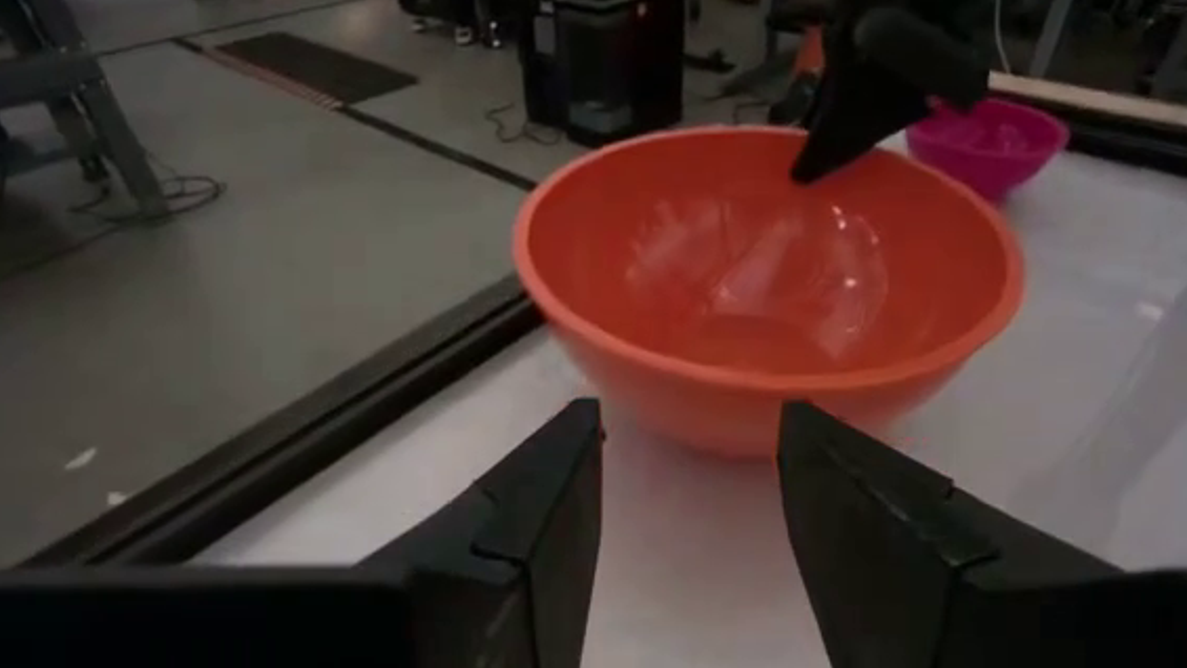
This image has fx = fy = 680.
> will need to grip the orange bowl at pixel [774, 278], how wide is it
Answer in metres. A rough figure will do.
0.19 m
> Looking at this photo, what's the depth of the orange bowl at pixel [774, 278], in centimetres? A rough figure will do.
39 cm
